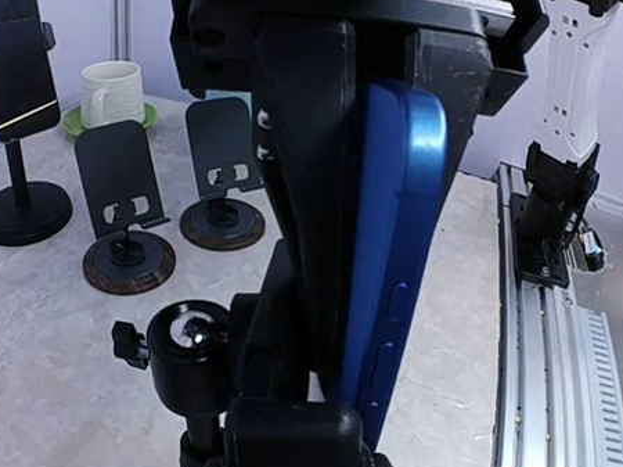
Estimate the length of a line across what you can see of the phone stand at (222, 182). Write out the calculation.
Real size ≈ 15.4 cm
Opposite edges: (222, 99), (222, 250)
Apparent size = 250 - 99 = 151 px
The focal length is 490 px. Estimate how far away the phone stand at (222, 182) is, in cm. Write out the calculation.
Distance from the camera = focal length * real size / apparent size = 490 * 15.4 / 151 = 50.0 cm
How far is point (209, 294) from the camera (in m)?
0.449
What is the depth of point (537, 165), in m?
0.511
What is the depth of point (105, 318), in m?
0.408
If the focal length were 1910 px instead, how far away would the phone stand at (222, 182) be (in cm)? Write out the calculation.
Distance from the camera = focal length * real size / apparent size = 1910 * 15.4 / 151 = 194.8 cm
